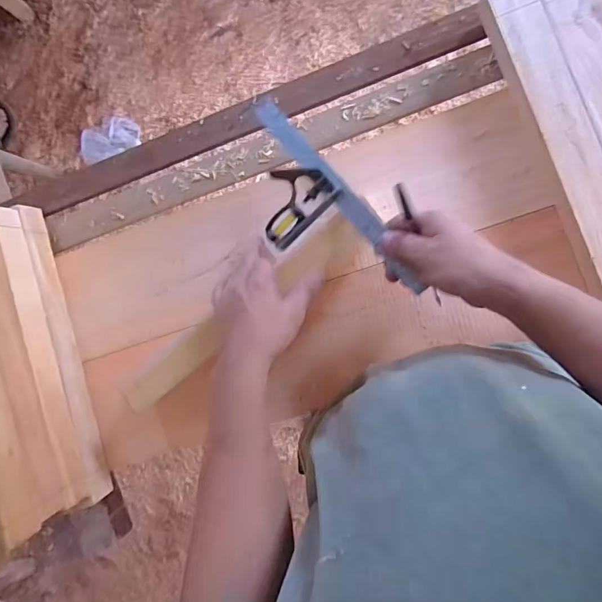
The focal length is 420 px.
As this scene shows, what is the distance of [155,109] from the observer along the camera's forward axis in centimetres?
143.8

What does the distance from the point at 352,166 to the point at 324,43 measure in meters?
1.036

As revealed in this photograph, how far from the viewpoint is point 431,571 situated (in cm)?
21.4

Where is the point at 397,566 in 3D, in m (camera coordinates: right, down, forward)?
(0.052, 0.138, 0.227)

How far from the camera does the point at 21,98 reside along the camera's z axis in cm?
153.3

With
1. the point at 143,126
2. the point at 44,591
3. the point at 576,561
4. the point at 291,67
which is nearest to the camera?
the point at 576,561

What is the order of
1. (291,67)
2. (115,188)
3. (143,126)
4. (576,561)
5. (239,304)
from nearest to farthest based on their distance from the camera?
1. (576,561)
2. (239,304)
3. (115,188)
4. (291,67)
5. (143,126)

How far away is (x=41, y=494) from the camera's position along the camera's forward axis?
0.501 m

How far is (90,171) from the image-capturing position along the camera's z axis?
0.590 m

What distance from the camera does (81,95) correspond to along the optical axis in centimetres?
150.2

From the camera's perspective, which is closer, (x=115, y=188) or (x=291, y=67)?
(x=115, y=188)

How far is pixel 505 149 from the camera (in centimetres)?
46.5

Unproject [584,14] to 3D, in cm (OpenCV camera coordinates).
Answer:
(30.6, -31.0, 40.4)

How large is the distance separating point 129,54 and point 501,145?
4.872 ft

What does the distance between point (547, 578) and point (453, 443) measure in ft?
0.335

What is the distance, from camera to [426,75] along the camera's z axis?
0.496 m

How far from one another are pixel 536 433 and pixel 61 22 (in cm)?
192.3

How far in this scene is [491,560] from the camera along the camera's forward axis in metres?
0.202

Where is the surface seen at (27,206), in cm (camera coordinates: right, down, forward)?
(-36.4, -12.9, 57.4)

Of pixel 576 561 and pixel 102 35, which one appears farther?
pixel 102 35

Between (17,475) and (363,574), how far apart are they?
0.414m

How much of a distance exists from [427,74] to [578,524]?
0.497 metres

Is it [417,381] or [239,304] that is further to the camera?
[239,304]
